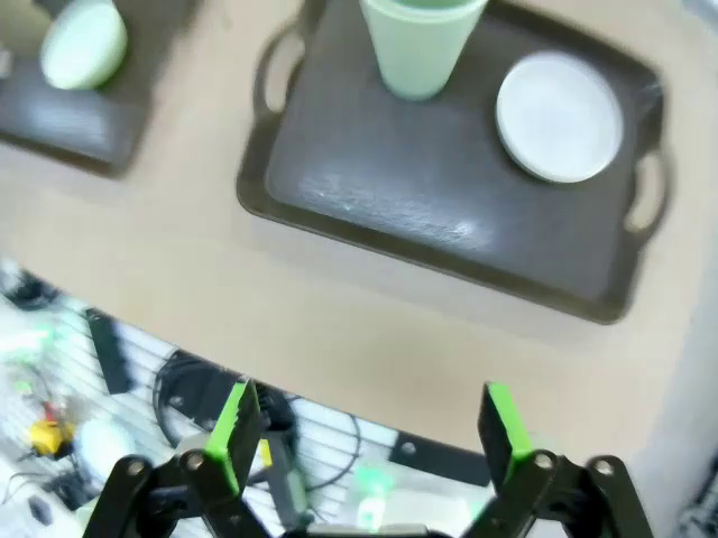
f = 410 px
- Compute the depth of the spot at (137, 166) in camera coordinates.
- approximately 0.40 m
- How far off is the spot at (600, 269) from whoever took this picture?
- approximately 0.35 m
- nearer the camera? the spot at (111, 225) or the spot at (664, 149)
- the spot at (664, 149)
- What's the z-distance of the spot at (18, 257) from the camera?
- approximately 0.44 m
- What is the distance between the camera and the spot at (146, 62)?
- approximately 0.39 m
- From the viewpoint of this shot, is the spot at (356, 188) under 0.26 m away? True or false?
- false
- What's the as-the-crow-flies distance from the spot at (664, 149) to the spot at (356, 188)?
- approximately 0.32 m
